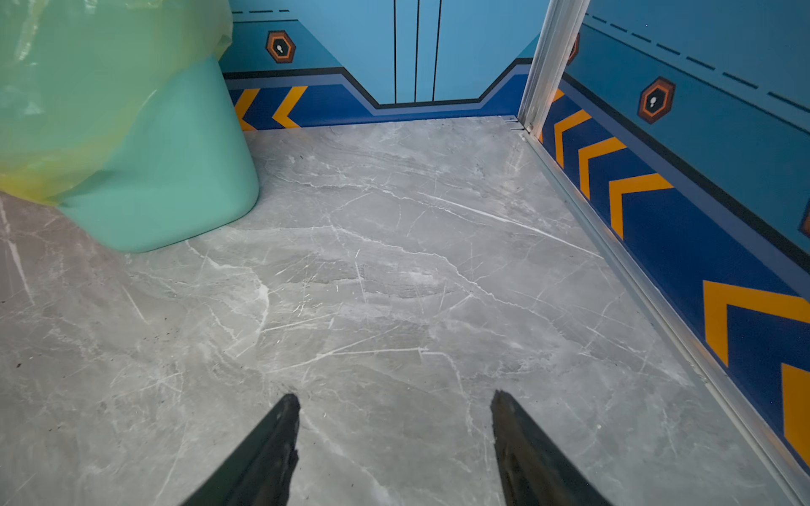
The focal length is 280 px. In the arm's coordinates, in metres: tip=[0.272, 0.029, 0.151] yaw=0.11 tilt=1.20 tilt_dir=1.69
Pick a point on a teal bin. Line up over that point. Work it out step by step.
Teal bin: at (175, 185)
Spot straight below the gripper: (396, 465)
Offset right in the image ≈ -0.224 m
Offset up in the image ≈ 0.213 m
Image right, in the arm's axes = (cos(yaw), sin(yaw)) = (cos(0.11), sin(0.11)) = (0.994, 0.110)
Image up, in the arm's axes = (-sin(yaw), cos(yaw)) = (-0.110, 0.994)
Move = offset right × image right + offset up × image up = -0.224 × (0.994, 0.110) + 0.213 × (-0.110, 0.994) = (-0.246, 0.187) m
Target = tip + move = (0.272, 0.029) + (-0.246, 0.187) = (0.026, 0.216) m
Length of the move = √((-0.246)² + 0.187²) = 0.309 m
Lined up before the move (within 0.02 m)? 0.309 ≥ 0.02, so no
